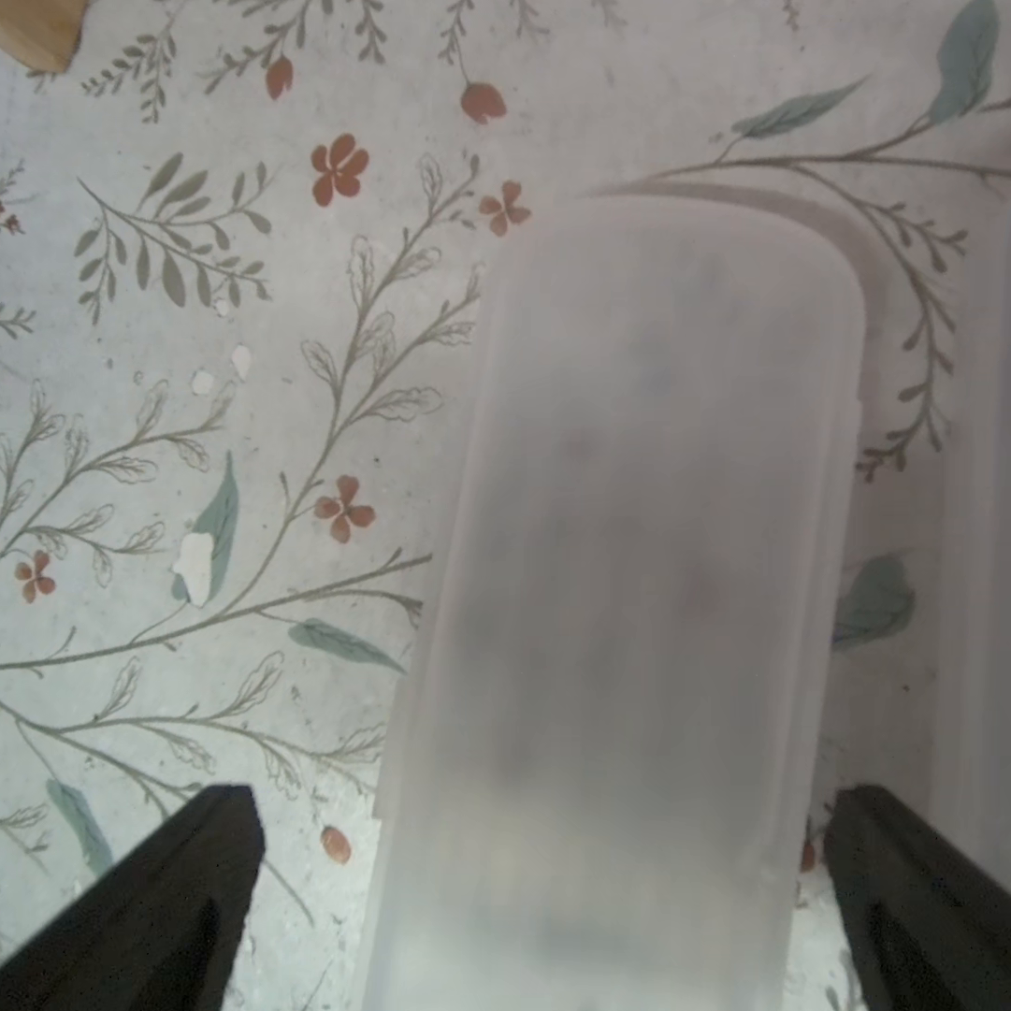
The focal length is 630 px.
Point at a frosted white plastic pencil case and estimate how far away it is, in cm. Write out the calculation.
Pixel: (635, 550)
Edge pixels: (436, 604), (828, 661)
Apparent size = √((828 − 436)² + (661 − 604)²) = 396 px
Real size ≈ 8.3 cm
Distance = focal length × real size ÷ apparent size = 630 × 8.3 ÷ 396 = 13.2 cm
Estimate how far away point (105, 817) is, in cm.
15.1
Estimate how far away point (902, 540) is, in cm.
12.4
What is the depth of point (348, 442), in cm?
15.0
